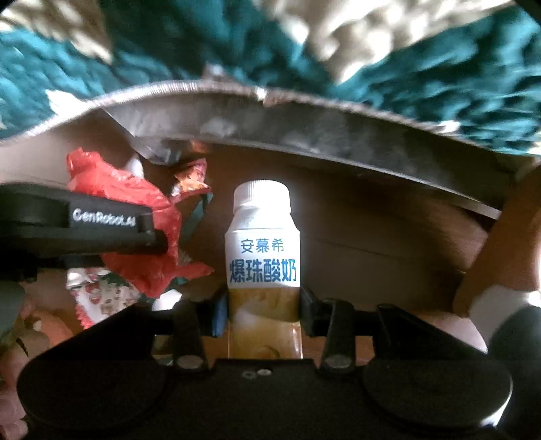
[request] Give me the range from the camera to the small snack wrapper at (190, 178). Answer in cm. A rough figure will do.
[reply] approx. 32 cm
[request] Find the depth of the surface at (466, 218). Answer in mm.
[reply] approx. 300 mm
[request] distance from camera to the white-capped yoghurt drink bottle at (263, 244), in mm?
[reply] approx. 126 mm
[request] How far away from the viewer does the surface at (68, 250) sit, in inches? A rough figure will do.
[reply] approx. 4 in
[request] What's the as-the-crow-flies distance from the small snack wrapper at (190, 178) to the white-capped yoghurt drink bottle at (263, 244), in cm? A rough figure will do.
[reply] approx. 23 cm
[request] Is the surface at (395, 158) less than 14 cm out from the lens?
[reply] nope
